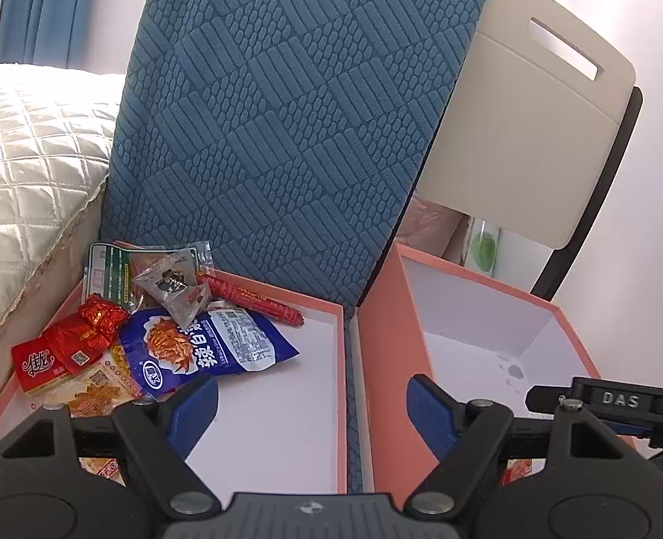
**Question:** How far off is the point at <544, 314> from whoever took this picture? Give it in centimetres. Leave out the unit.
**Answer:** 58.7

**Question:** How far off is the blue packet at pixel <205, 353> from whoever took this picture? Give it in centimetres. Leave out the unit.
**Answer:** 41.1

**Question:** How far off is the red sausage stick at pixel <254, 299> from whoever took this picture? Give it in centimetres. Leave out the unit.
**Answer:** 49.4

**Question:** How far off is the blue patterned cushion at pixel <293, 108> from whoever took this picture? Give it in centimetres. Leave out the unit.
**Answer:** 41.8

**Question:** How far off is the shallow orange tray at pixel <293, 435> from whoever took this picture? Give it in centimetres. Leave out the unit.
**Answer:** 37.3

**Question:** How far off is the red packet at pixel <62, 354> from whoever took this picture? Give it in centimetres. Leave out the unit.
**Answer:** 32.8

